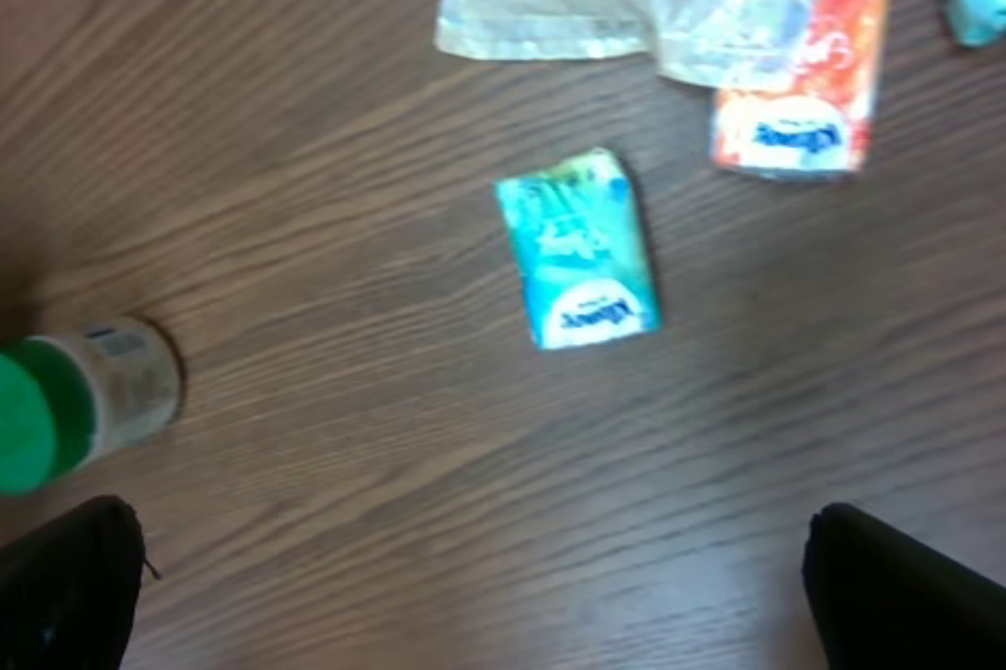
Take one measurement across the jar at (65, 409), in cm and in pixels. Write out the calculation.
Real size ≈ 6.2 cm
Opposite edges: (46, 336), (80, 464)
Apparent size = √((80 - 46)² + (464 - 336)²) = 132 px
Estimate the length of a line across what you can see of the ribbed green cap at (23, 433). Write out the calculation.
Real size ≈ 6.5 cm
Opposite edges: (2, 346), (37, 486)
Apparent size = √((37 - 2)² + (486 - 346)²) = 144 px
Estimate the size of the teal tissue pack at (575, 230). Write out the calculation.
Real size ≈ 7.2 cm
Opposite edges: (559, 165), (603, 342)
Apparent size = √((603 - 559)² + (342 - 165)²) = 182 px
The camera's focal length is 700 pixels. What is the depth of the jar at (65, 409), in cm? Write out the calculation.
Distance = focal length · real size / apparent size = 700 · 6.2 / 132 = 32.9 cm
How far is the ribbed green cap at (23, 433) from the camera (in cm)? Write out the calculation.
Distance = focal length · real size / apparent size = 700 · 6.5 / 144 = 31.6 cm
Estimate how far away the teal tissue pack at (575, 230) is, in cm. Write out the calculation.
Distance = focal length · real size / apparent size = 700 · 7.2 / 182 = 27.7 cm
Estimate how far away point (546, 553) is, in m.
0.329
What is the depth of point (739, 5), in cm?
24.4
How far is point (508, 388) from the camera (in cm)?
32.2
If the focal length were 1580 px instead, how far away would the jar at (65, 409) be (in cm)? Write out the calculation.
Distance = focal length · real size / apparent size = 1580 · 6.2 / 132 = 74.2 cm
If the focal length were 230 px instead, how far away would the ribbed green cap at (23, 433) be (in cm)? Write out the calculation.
Distance = focal length · real size / apparent size = 230 · 6.5 / 144 = 10.4 cm
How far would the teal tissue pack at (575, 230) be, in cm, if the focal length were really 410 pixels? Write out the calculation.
Distance = focal length · real size / apparent size = 410 · 7.2 / 182 = 16.2 cm
